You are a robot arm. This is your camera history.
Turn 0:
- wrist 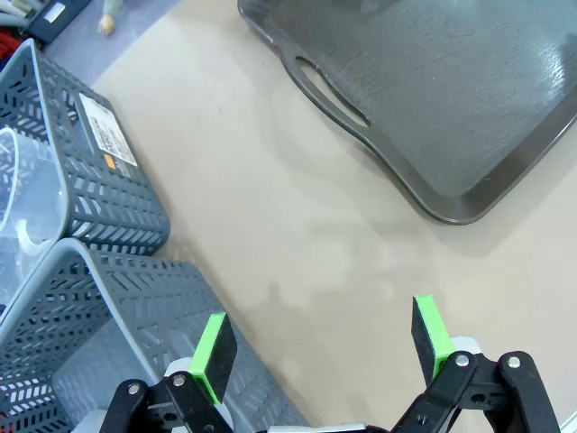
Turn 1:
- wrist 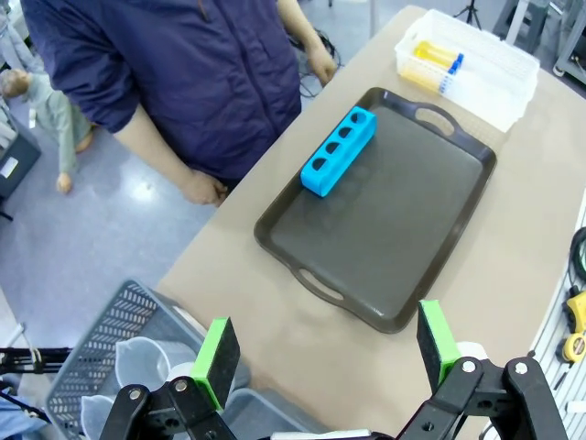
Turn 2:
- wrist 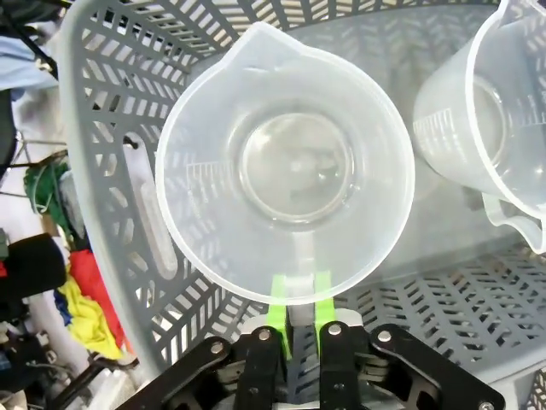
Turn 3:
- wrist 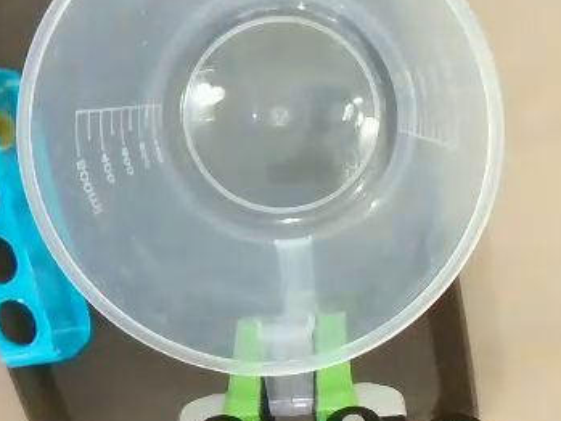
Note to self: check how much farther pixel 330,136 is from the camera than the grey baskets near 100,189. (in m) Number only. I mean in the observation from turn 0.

0.057

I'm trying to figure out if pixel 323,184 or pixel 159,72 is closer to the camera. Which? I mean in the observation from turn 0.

pixel 323,184

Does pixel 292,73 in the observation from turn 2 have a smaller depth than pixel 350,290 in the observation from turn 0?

yes

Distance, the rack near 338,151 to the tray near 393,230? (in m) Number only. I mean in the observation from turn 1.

0.158

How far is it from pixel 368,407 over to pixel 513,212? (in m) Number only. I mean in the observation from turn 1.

0.423

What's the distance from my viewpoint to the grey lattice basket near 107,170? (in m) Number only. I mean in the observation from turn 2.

0.134

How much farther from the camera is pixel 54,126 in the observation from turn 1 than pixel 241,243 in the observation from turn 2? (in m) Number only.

1.498

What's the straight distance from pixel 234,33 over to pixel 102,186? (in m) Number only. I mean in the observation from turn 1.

1.693

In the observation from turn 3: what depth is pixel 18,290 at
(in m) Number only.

0.303

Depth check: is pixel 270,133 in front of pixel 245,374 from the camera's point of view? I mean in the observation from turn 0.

no

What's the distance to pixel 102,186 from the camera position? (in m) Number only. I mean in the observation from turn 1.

1.800

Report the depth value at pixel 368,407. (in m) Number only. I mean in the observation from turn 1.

0.446

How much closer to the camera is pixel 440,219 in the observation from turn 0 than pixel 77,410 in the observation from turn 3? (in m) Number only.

0.176

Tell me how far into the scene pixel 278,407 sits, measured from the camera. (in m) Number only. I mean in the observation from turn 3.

0.124

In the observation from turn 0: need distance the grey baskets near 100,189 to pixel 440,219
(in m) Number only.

0.228

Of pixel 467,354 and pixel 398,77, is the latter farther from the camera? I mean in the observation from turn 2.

yes

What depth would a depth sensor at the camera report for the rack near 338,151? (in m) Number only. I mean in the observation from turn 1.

0.536

